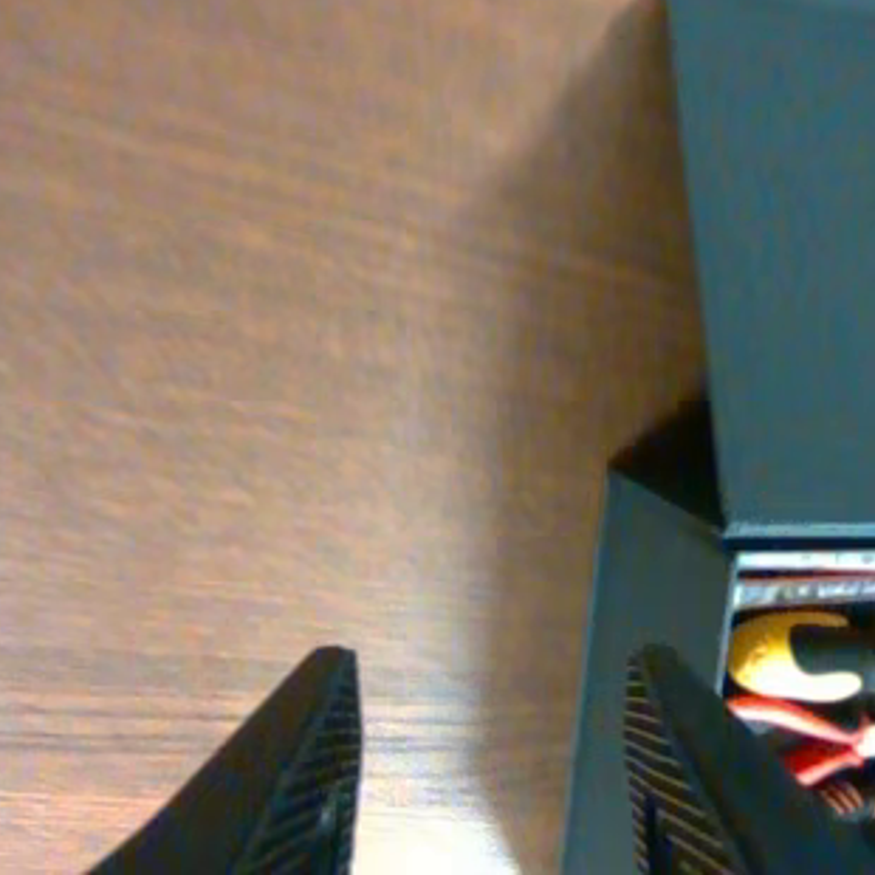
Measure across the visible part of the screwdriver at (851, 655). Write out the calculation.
True size ≈ 2.6 cm
Edges: (851, 625), (851, 698)
Size in pixels = 698 − 625 = 73 px
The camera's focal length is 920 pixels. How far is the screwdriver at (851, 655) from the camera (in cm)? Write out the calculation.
Depth = focal length × true size ÷ size in pixels = 920 × 2.6 ÷ 73 = 32.8 cm
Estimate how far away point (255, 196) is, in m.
0.271
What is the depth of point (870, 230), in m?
0.269
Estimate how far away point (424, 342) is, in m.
0.291
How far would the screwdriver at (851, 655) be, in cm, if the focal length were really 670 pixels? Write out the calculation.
Depth = focal length × true size ÷ size in pixels = 670 × 2.6 ÷ 73 = 23.9 cm
